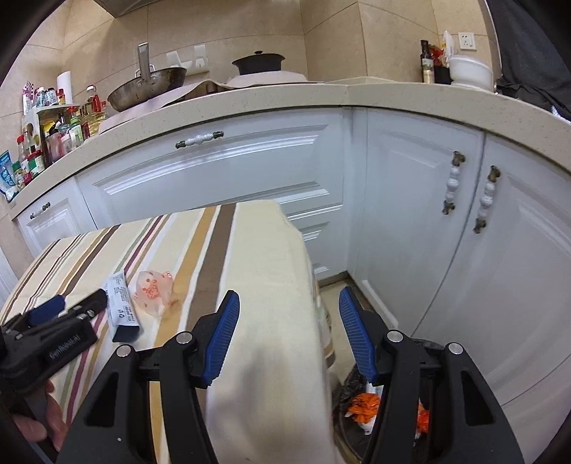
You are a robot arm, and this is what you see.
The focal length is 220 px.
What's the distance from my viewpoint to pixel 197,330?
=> 81 mm.
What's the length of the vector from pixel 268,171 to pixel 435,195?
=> 413 mm.
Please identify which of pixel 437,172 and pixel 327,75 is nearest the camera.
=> Pixel 437,172.
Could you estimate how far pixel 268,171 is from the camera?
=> 572 mm.
